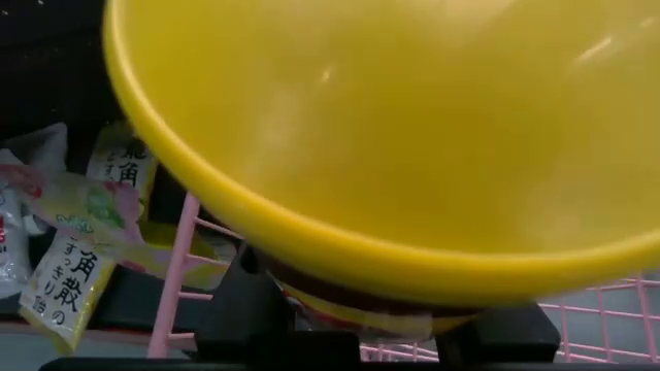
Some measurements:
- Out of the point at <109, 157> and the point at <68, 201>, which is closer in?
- Between the point at <109, 157> and the point at <68, 201>, the one more in the foreground is the point at <68, 201>.
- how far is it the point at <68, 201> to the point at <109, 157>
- The Euclidean distance from the point at <68, 201> to the point at <109, 157> measures 0.252 m.
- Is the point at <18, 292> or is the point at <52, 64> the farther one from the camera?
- In terms of distance to the camera, between the point at <18, 292> and the point at <52, 64> the larger belongs to the point at <18, 292>.
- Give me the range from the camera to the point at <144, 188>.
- Looking through the camera, the point at <144, 188> is about 0.448 m away.
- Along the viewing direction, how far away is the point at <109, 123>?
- The photo places the point at <109, 123> at a depth of 0.509 m.
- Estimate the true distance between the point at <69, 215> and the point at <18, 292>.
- Between the point at <69, 215> and the point at <18, 292>, the distance is 0.310 m.
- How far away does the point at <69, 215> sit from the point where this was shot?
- The z-distance from the camera to the point at <69, 215> is 0.276 m.
